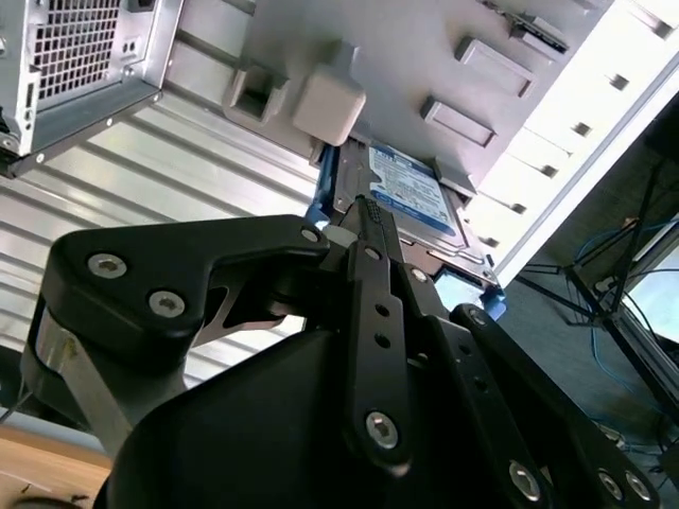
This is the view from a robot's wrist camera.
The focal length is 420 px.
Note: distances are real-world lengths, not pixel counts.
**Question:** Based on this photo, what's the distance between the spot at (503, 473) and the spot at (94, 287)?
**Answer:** 7.2 cm

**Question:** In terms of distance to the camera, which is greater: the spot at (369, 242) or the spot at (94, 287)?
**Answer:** the spot at (369, 242)

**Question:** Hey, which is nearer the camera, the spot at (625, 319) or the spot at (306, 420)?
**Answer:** the spot at (306, 420)

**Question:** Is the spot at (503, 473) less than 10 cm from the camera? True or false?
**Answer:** true

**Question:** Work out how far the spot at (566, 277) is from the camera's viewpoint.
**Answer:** 124.9 cm

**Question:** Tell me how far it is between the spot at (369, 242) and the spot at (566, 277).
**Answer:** 130.7 cm

